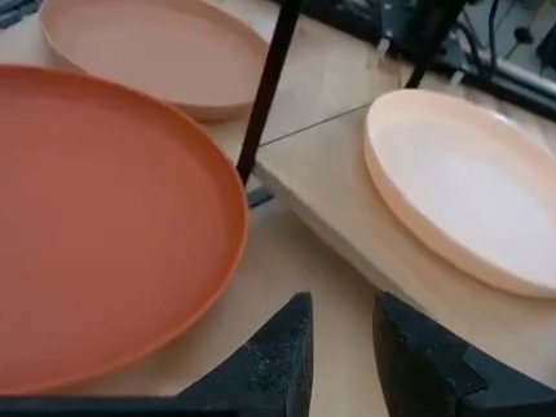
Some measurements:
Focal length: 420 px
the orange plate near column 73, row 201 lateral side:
Left.
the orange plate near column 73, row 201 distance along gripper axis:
12 centimetres.
